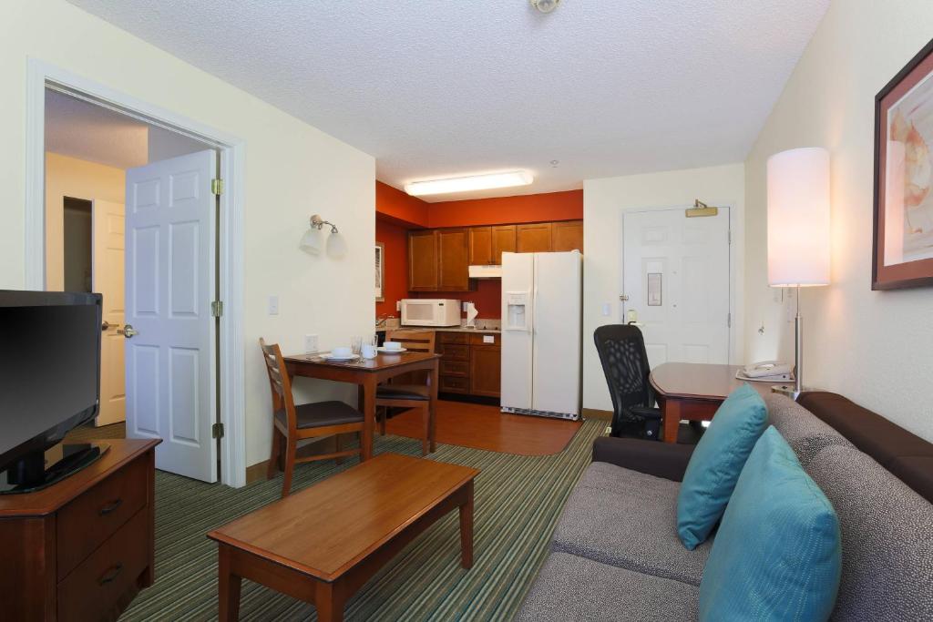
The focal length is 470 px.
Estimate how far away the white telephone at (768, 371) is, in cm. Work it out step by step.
Edge pixels: (737, 371), (792, 371)
True size across the view ≈ 27.3 cm
Size in the image = 792 - 737 = 55 px
Distance = focal length × true size / size in the image = 470 × 27.3 / 55 = 233.3 cm
